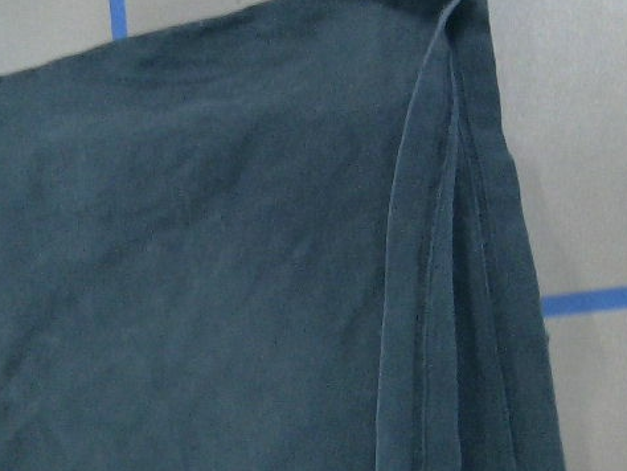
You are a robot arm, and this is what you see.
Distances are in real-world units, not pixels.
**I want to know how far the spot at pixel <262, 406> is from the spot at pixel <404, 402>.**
My estimate is 2.7 inches.

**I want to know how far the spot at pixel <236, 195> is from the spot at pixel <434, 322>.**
My estimate is 4.5 inches.

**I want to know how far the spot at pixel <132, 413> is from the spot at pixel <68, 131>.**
My estimate is 6.2 inches.

